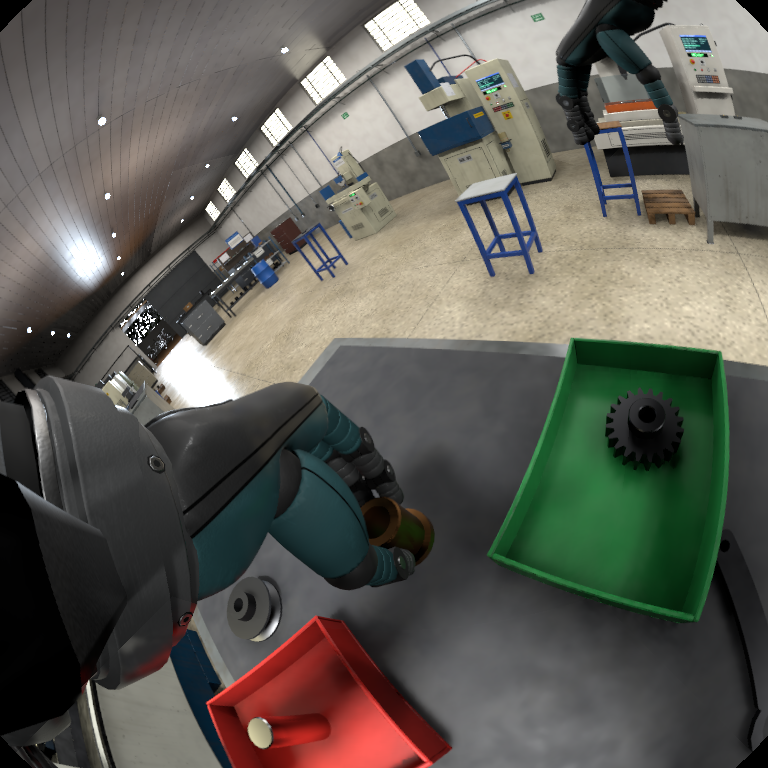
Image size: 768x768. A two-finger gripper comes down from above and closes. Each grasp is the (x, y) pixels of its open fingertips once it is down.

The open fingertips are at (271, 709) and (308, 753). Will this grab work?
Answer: Yes

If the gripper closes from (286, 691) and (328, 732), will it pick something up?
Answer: No

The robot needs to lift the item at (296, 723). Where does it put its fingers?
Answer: [[281, 705], [296, 756]]

